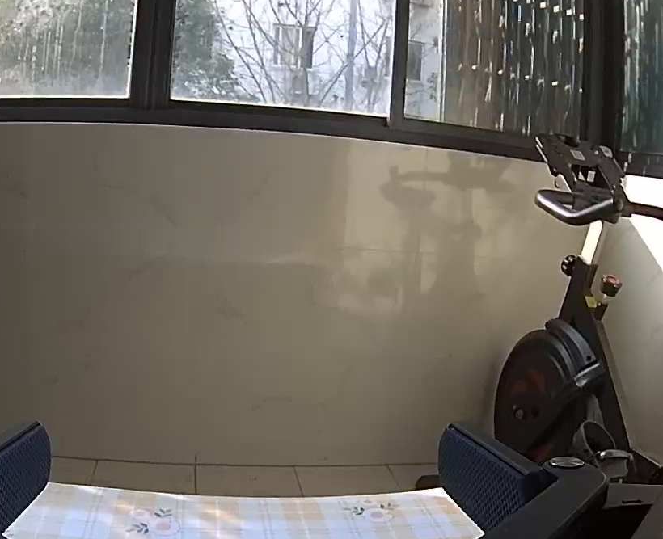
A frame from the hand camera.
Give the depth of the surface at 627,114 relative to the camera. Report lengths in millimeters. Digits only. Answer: 1867
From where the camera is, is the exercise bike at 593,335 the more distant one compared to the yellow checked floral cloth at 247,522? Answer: Yes.
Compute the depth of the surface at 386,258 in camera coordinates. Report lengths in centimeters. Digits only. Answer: 173.7
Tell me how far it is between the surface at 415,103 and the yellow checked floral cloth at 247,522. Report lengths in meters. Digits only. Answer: 1.483
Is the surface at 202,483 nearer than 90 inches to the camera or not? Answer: Yes.
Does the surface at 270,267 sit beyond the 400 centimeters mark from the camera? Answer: No.
